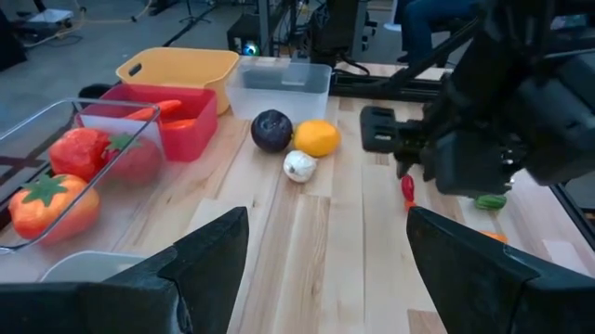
how far away is the point at 173,14 from the camera in this shot
In cm, please.
Answer: 392.3 centimeters
how far away is the point at 199,58 from the camera in this shot
In cm, please.
Answer: 62.4 centimeters
how far away is the point at 44,209 from the camera in this shot
In cm, please.
Answer: 32.3 centimeters
how far away is the point at 385,158 from the camera in this shot
In cm, please.
Answer: 48.7 centimeters
how far away is the point at 218,191 from the camera in this shot
In cm, please.
Answer: 42.8 centimeters
how far away is the point at 58,30 from the camera in this shot
In cm, please.
Answer: 334.1 centimeters
Camera distance of the point at 558,33? In cm, please.
Answer: 19.1 centimeters
